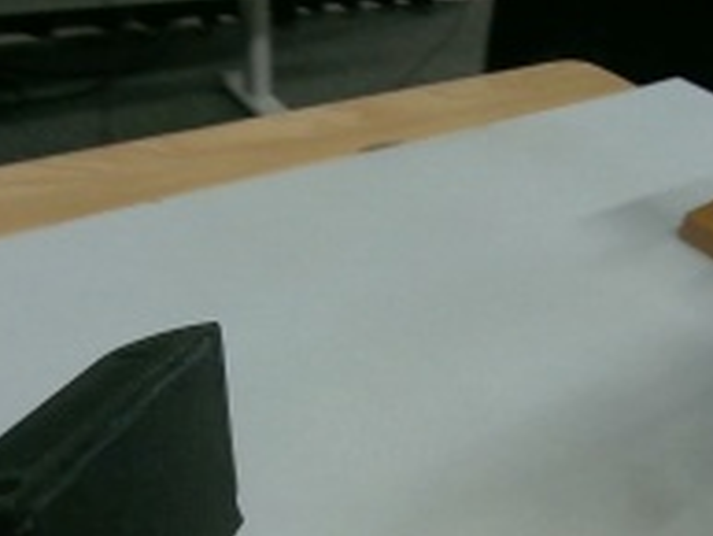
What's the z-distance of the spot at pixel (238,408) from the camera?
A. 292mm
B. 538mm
A
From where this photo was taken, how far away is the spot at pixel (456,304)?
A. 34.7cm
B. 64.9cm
A
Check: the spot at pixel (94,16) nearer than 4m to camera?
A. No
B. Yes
B
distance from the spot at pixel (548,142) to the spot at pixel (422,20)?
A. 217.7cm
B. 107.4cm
A
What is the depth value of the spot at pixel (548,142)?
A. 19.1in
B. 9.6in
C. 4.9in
A
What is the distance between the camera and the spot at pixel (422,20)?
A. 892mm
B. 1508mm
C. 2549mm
C
